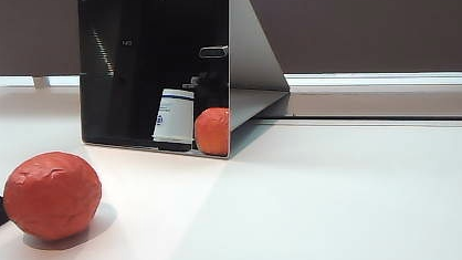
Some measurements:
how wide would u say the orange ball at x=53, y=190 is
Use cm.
7
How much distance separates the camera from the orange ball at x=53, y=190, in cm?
40
